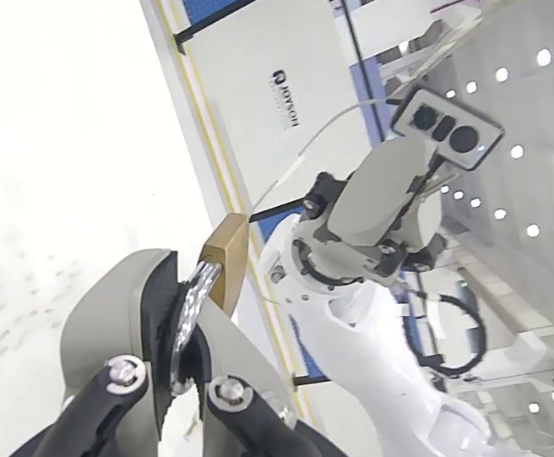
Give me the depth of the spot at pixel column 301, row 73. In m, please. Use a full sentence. In camera coordinates, the spot at pixel column 301, row 73 has a depth of 3.00 m.
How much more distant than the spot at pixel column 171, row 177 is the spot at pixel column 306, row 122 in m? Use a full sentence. Measured from the camera, the spot at pixel column 306, row 122 sits behind the spot at pixel column 171, row 177 by 2.51 m.
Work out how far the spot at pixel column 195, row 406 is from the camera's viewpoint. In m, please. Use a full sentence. The distance from the camera to the spot at pixel column 195, row 406 comes out to 0.46 m.
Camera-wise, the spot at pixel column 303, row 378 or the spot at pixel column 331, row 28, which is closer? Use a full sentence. Between the spot at pixel column 331, row 28 and the spot at pixel column 303, row 378, the nearer to the camera turns out to be the spot at pixel column 331, row 28.
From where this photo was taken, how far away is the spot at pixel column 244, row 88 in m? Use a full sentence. The depth at the spot at pixel column 244, row 88 is 3.07 m.
